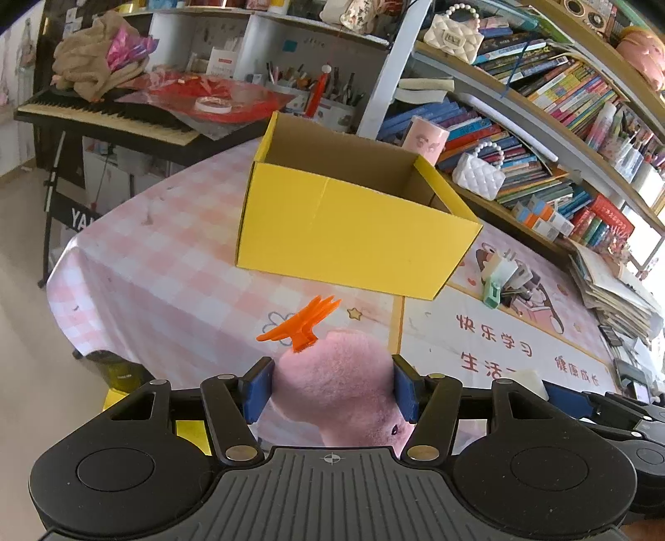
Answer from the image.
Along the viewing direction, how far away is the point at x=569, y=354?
0.404 metres
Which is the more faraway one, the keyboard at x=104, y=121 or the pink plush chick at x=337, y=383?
the keyboard
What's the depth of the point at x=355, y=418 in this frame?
0.119 metres
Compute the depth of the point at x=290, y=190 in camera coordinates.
0.255 metres
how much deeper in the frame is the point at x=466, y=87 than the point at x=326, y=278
0.302 metres
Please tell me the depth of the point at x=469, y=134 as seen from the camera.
0.664 metres
